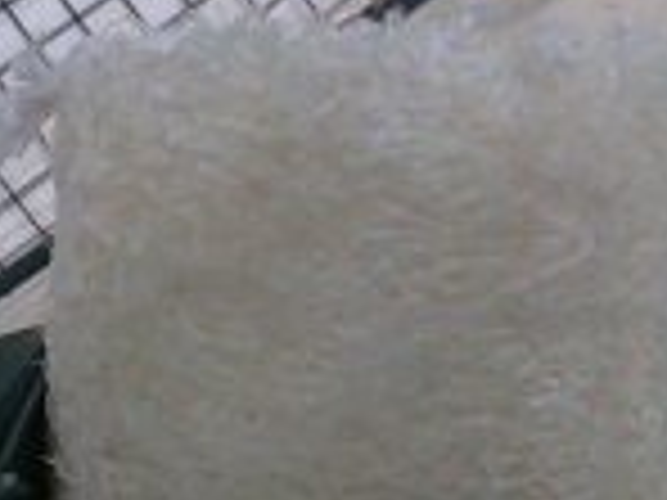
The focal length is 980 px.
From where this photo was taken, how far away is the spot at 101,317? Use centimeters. Approx. 7.4 cm
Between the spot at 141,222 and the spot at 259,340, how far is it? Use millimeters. Approx. 12 mm
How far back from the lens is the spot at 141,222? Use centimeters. Approx. 7.2 cm
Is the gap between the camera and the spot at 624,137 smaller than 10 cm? Yes
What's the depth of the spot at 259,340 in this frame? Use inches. Approx. 2.8 in
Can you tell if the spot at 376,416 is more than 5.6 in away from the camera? No
